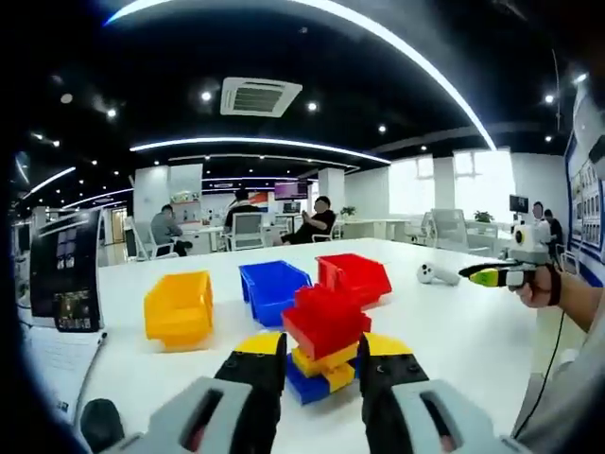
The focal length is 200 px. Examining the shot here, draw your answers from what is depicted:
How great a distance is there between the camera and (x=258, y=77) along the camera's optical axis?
1.527 m

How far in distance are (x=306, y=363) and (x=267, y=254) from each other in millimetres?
782

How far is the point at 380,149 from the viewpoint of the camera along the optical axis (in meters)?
4.611

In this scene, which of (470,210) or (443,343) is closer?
(443,343)

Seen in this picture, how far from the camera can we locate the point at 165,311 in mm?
273

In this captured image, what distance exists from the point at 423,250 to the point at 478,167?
430.2cm

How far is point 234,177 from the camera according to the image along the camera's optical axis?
543.9 cm

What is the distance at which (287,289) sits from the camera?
0.428m

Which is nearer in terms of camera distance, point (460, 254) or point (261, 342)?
point (261, 342)

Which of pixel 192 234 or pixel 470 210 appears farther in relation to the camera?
pixel 470 210

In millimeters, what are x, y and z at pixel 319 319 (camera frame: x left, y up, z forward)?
(-3, -66, 166)

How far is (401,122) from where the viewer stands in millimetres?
3106

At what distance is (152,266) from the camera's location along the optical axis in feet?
2.199

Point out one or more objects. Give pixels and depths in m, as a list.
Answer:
- white table (444, 331): 0.265 m

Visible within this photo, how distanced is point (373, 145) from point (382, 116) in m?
1.448

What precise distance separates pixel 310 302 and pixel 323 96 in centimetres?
316.9

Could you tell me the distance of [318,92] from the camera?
2.272 m

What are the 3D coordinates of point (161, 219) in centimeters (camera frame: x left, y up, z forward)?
(225.3, 35.0, 222.5)
